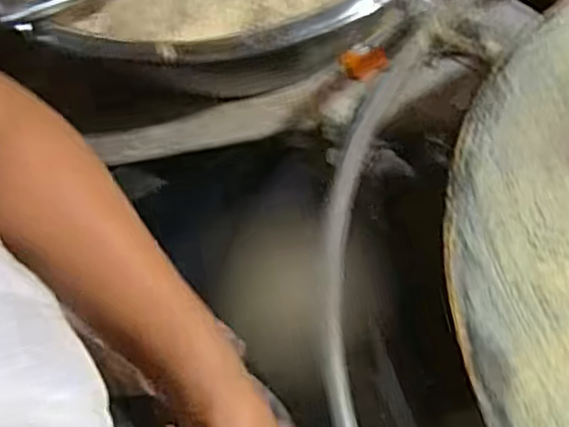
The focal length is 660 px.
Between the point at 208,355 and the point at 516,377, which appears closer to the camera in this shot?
the point at 208,355

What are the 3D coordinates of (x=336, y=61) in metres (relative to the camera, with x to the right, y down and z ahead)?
(0.066, -0.192, 0.815)

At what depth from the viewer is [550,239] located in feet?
1.49

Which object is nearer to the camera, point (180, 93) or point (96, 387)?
point (96, 387)

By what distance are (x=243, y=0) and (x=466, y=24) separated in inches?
10.78

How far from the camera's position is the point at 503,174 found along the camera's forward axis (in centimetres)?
48.5

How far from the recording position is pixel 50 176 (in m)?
0.37

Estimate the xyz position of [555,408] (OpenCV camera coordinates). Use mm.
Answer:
(168, 120, 407)

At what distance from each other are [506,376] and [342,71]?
494mm

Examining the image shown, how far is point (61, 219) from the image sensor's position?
372mm

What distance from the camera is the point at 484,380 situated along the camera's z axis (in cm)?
42.1

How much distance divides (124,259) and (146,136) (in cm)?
44.6

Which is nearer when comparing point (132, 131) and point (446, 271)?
point (446, 271)

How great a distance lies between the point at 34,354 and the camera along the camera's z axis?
27.4 cm

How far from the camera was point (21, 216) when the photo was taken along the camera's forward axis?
0.37 meters

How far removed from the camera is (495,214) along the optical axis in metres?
0.47

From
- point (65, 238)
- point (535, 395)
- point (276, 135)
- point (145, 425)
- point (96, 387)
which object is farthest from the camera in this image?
point (276, 135)

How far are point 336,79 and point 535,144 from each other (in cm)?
35.7

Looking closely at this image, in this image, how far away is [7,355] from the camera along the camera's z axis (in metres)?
0.26

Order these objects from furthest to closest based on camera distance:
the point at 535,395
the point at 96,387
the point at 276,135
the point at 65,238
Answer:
the point at 276,135
the point at 535,395
the point at 65,238
the point at 96,387

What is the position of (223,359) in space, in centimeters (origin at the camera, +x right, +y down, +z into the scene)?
(-3.4, 8.2, 38.0)

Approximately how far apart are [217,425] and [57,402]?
0.414 feet

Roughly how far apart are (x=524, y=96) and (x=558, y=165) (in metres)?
0.07
